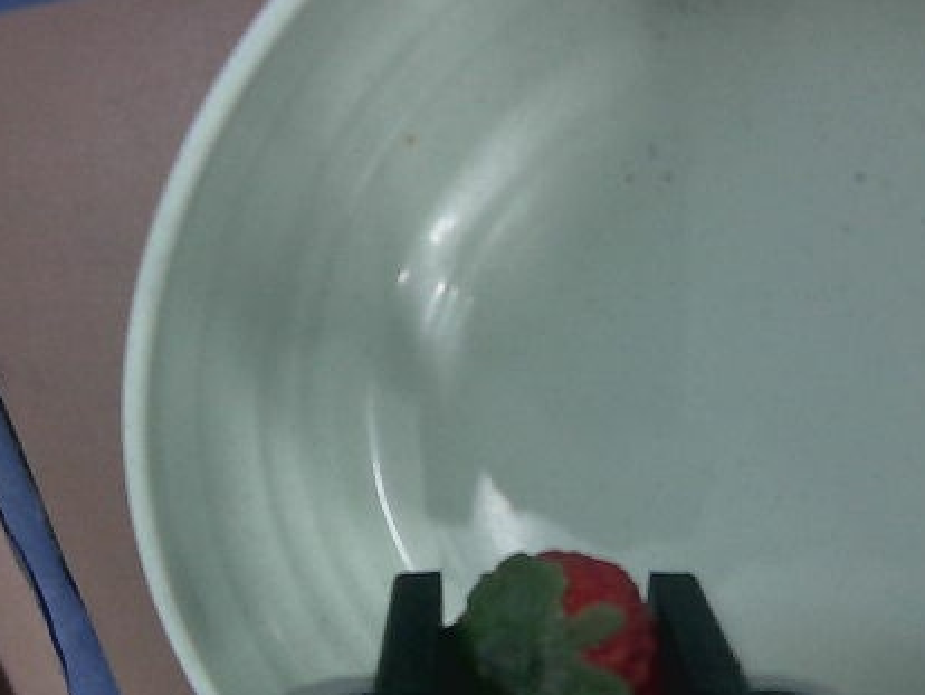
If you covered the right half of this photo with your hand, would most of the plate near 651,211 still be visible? no
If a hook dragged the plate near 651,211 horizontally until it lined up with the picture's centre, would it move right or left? left
